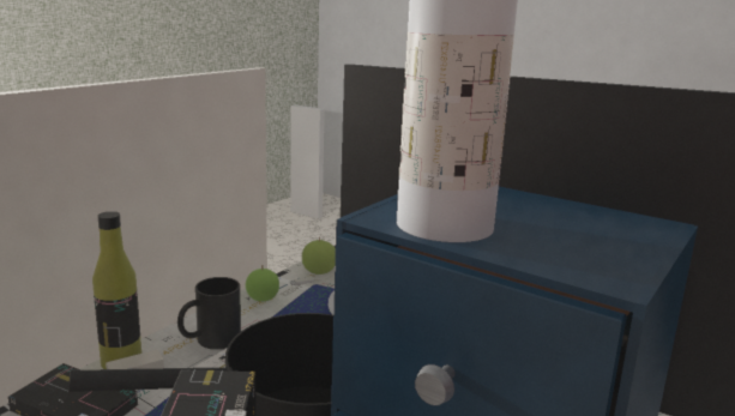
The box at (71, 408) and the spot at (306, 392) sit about 0.303 m from each other.
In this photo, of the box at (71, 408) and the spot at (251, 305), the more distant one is the spot at (251, 305).
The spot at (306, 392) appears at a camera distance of 0.839 m.
